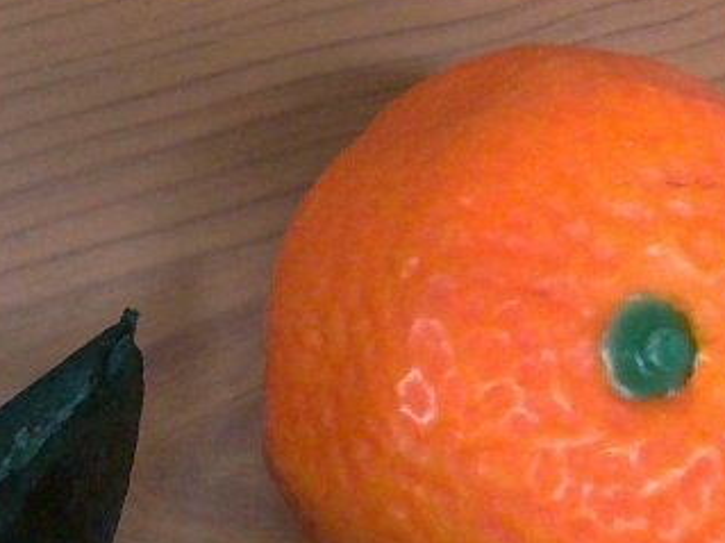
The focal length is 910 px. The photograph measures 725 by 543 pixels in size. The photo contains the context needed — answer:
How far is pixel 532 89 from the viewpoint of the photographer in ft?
0.29

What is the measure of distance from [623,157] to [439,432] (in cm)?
3.0

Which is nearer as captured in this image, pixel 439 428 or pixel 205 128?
pixel 439 428

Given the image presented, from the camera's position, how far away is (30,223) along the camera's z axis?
0.14 metres

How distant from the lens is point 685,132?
0.270 ft

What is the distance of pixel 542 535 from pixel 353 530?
19mm

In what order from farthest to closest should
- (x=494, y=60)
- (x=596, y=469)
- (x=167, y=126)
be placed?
1. (x=167, y=126)
2. (x=494, y=60)
3. (x=596, y=469)

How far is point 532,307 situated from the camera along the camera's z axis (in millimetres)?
77

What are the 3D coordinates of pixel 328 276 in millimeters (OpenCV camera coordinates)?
(-3, 0, 89)

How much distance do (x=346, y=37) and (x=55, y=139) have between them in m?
0.05

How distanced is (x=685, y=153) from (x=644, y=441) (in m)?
0.03

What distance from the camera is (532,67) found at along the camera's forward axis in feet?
0.30

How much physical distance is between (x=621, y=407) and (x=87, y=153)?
0.328ft

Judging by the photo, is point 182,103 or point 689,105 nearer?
point 689,105

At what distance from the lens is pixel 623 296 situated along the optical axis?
0.08 meters

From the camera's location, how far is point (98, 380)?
0.09 meters

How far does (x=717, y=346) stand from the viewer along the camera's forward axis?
3.03 inches

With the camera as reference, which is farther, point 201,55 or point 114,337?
point 201,55

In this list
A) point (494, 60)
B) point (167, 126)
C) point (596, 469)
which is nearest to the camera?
point (596, 469)

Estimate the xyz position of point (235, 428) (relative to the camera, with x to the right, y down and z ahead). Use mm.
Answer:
(-19, 24, 142)

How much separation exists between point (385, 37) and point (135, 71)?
4.2cm

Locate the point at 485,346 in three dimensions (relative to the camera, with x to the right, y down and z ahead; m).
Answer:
(0.011, 0.006, 0.077)

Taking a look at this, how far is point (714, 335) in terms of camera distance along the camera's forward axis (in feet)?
0.25
